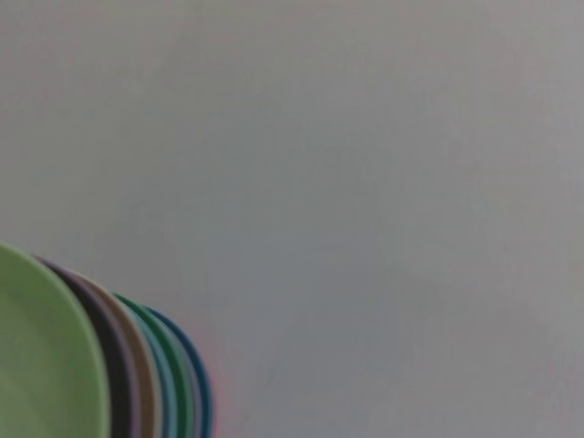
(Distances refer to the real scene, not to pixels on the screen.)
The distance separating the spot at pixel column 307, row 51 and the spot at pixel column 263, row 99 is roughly 6.8 cm.
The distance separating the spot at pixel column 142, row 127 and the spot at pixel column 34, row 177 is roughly 11.5 cm.
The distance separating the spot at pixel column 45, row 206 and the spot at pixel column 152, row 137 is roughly 12.1 cm.
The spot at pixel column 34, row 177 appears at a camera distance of 54.4 cm.
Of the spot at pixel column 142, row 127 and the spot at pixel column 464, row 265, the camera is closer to the spot at pixel column 464, row 265.
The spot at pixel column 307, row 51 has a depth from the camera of 56.4 cm.
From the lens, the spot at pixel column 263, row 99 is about 55.2 cm away.
